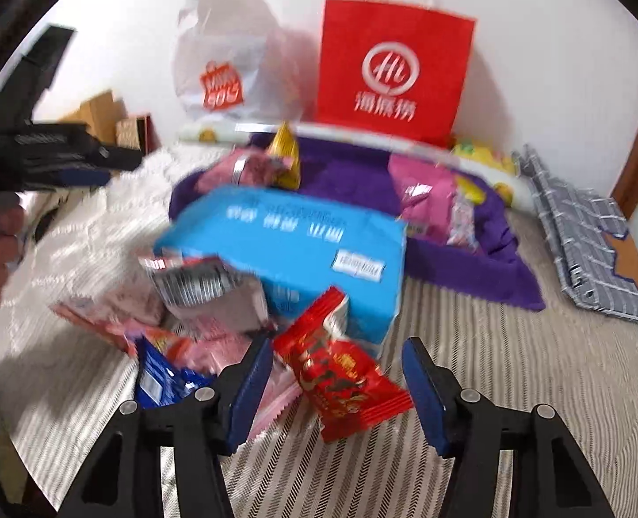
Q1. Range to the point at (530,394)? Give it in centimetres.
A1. 13.6 centimetres

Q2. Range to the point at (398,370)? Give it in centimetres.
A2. 15.8 centimetres

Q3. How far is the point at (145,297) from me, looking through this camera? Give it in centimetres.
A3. 16.8 centimetres

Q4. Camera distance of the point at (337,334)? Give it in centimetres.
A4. 11.4 centimetres

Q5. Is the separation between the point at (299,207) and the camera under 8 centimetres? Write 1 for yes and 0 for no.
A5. 0

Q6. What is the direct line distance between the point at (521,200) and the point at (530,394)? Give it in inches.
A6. 12.0 inches

